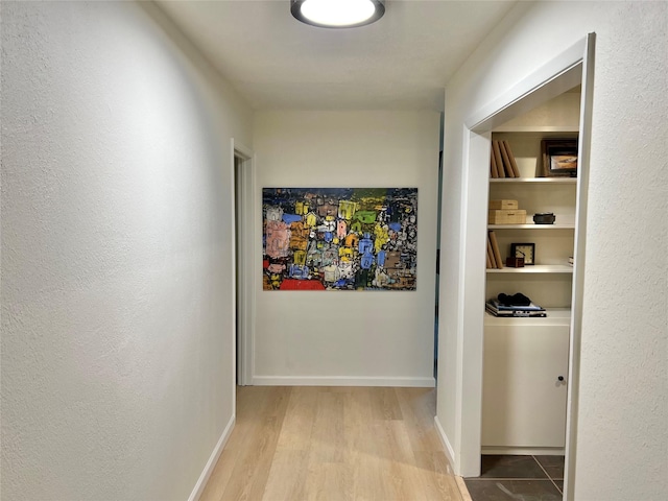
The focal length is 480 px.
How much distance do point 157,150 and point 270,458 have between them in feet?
6.81

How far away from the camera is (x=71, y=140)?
1.37 meters

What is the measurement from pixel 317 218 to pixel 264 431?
1.79 metres

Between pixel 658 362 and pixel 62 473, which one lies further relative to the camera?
pixel 62 473

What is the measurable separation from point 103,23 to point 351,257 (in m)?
2.96

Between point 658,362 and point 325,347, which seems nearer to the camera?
point 658,362

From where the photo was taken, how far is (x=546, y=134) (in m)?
3.20

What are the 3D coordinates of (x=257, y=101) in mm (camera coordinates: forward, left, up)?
(3803, 606, 1174)

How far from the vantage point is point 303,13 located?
1.92 metres

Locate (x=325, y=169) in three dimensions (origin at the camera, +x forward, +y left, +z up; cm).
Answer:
(421, 8, 71)

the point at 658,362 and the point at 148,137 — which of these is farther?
the point at 148,137

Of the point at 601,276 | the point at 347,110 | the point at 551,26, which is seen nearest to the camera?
the point at 601,276

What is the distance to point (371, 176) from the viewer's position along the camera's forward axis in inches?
165

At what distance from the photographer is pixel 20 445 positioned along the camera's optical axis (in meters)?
1.18

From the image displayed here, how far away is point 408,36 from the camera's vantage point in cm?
236

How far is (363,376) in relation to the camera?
172 inches

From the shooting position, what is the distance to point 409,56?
2684mm

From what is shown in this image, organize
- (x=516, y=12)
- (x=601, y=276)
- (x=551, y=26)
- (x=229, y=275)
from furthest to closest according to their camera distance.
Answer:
(x=229, y=275), (x=516, y=12), (x=551, y=26), (x=601, y=276)

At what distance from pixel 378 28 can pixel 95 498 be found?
221 centimetres

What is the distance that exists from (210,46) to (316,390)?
9.61 ft

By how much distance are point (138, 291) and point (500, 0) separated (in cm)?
185

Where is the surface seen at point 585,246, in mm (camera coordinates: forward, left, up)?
(1403, -731, 11)

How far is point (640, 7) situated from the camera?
1128 millimetres
